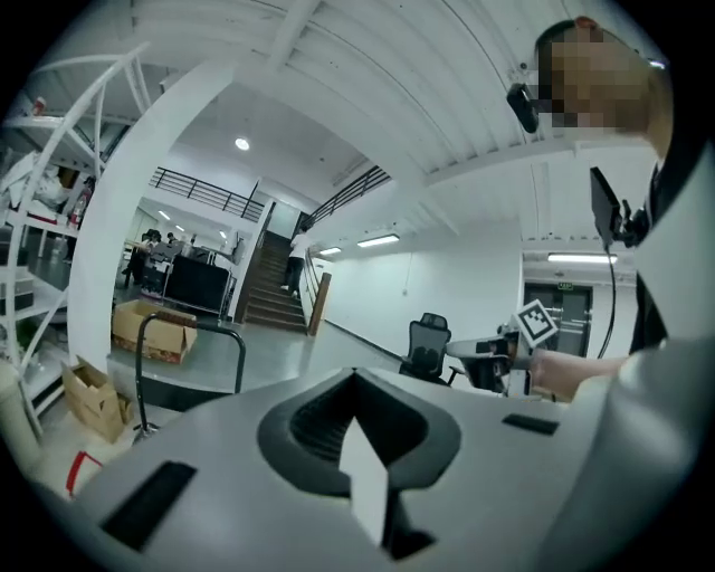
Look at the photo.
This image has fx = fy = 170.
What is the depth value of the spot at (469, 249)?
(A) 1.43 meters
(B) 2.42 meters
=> B
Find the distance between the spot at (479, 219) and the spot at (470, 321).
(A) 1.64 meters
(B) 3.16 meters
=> A
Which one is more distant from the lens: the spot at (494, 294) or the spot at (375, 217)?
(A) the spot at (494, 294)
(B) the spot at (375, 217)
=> B
